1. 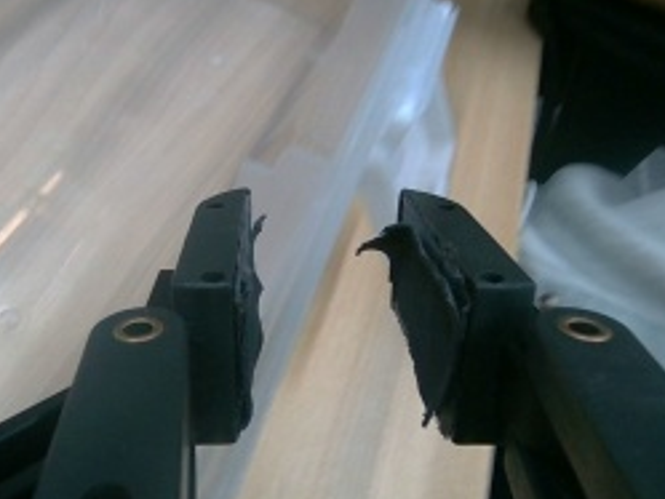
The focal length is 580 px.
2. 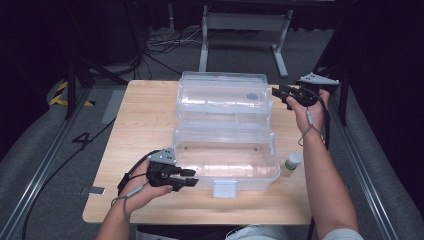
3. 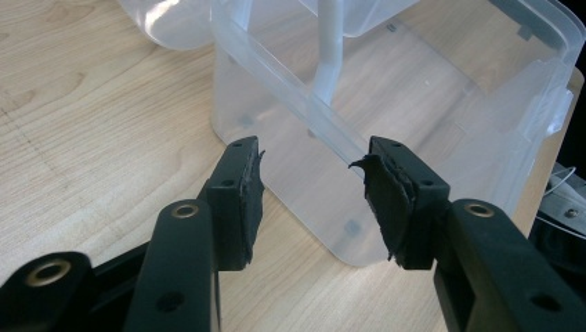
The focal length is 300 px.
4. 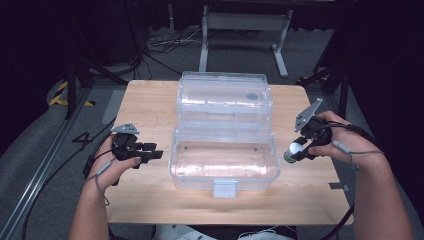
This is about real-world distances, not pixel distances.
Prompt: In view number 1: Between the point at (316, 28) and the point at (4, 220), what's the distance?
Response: Approx. 0.204 meters

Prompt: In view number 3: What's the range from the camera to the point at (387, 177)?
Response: Approx. 0.092 meters

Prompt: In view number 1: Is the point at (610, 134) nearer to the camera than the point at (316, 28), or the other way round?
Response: The point at (316, 28)

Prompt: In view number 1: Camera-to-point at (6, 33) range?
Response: Approx. 0.245 meters

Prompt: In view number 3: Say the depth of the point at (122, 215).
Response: Approx. 0.187 meters

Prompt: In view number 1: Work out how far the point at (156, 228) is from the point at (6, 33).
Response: Approx. 0.122 meters

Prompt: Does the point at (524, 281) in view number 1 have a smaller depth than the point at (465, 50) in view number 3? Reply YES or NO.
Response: YES

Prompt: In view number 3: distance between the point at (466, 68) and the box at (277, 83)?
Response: Approx. 0.344 meters

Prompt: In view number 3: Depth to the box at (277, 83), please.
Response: Approx. 0.144 meters

